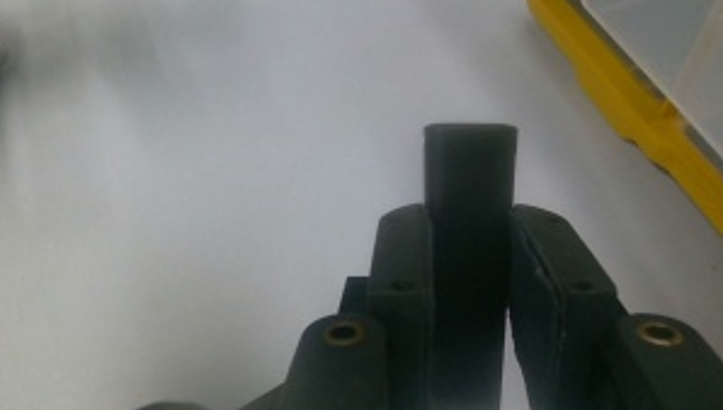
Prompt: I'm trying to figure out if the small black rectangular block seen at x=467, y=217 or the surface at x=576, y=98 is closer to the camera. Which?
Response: The small black rectangular block seen at x=467, y=217 is closer.

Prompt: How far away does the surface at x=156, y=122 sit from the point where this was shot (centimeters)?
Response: Looks like 33.6 centimeters.

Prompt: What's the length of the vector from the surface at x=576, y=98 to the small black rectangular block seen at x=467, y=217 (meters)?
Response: It comes to 0.252 meters.

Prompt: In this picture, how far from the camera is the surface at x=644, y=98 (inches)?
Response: The depth is 10.5 inches.

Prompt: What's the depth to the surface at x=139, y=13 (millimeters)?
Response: Approximately 403 millimeters.

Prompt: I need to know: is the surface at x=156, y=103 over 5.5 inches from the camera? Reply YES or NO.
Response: YES

